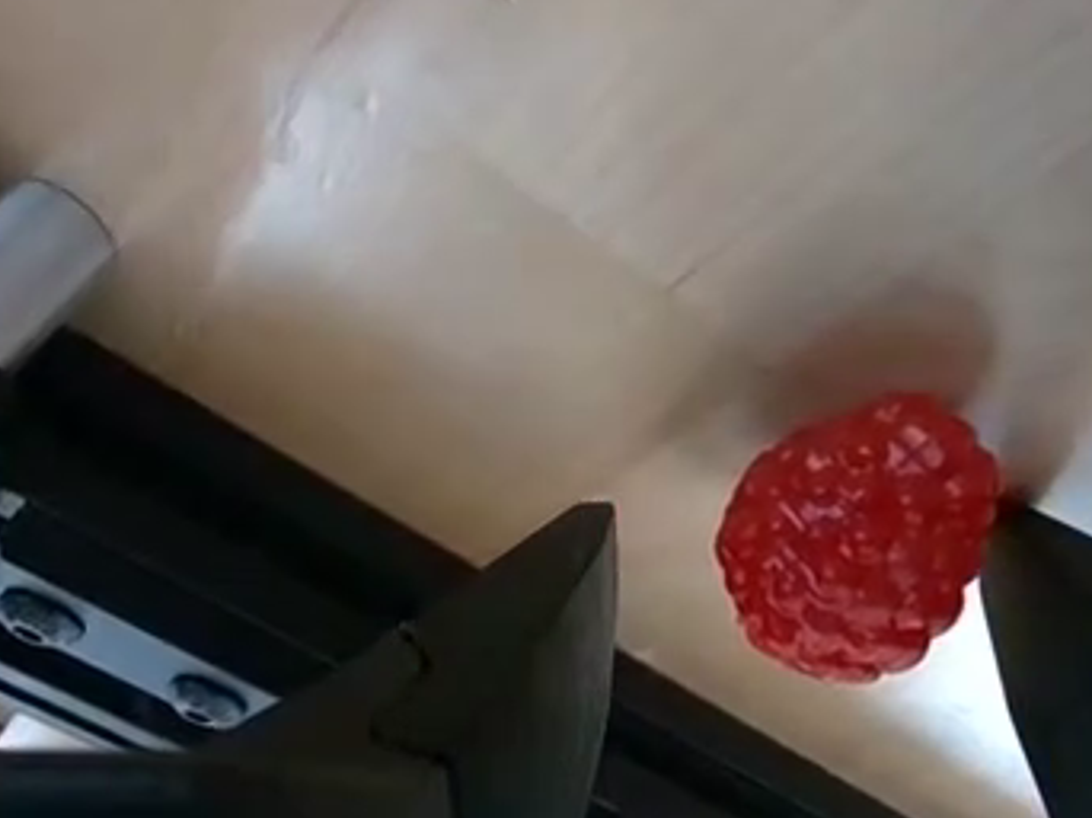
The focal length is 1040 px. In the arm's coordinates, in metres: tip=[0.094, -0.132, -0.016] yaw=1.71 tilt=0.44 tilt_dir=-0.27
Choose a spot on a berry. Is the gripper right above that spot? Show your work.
Berry: at (975, 519)
Where the gripper would land: (778, 542)
Gap right in the picture ~ 0.018 m
Gap up in the picture ~ 0.014 m
Picture right, in the arm's axes = (cos(yaw), sin(yaw)) = (cos(1.71), sin(1.71)) = (-0.139, 0.990)
Picture up, in the arm's axes = (-sin(yaw), cos(yaw)) = (-0.990, -0.139)
Move = gap right * picture right + gap up * picture up = 0.018 * (-0.139, 0.990) + 0.014 * (-0.990, -0.139) = (-0.016, 0.016) m
New position = tip + move = (0.094, -0.132) + (-0.016, 0.016) = (0.078, -0.116) m
Length of the move = sqrt((-0.016)**2 + 0.016**2) = 0.023 m
Lined up (within 0.02 m)? 0.023 >= 0.02, so no
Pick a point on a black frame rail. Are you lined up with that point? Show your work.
Black frame rail: at (260, 484)
Where the gripper would land: (778, 542)
Gap right in the picture ~ -0.058 m
Gap up in the picture ~ -0.001 m
Picture right, in the arm's axes = (cos(yaw), sin(yaw)) = (cos(1.71), sin(1.71)) = (-0.139, 0.990)
Picture up, in the arm's axes = (-sin(yaw), cos(yaw)) = (-0.990, -0.139)
Move = gap right * picture right + gap up * picture up = -0.058 * (-0.139, 0.990) + (-0.001) * (-0.990, -0.139) = (0.009, -0.057) m
New position = tip + move = (0.094, -0.132) + (0.009, -0.057) = (0.103, -0.189) m
Length of the move = sqrt(0.009**2 + (-0.057)**2) = 0.058 m
Lined up (within 0.02 m)? 0.058 >= 0.02, so no
